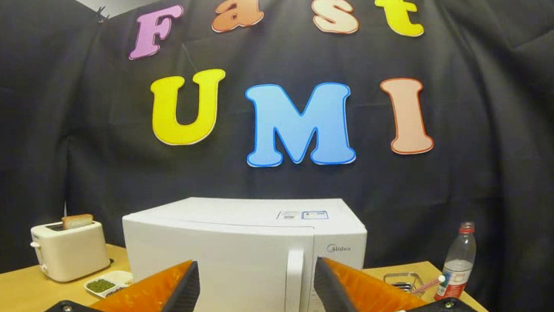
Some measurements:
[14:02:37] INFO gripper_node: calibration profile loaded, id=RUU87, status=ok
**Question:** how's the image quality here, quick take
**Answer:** Clear enough, slightly soft

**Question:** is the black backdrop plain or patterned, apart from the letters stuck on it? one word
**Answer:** Plain

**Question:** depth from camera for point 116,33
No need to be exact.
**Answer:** 36 inches.

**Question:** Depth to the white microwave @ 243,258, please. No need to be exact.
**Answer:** 12 inches.

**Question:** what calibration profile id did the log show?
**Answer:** The calibration profile id is RUU87.

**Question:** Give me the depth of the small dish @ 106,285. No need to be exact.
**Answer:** 16 inches.

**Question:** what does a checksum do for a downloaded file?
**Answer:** It lets you check that the file wasn't corrupted or changed in transfer.

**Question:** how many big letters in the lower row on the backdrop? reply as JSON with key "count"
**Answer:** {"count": 3}

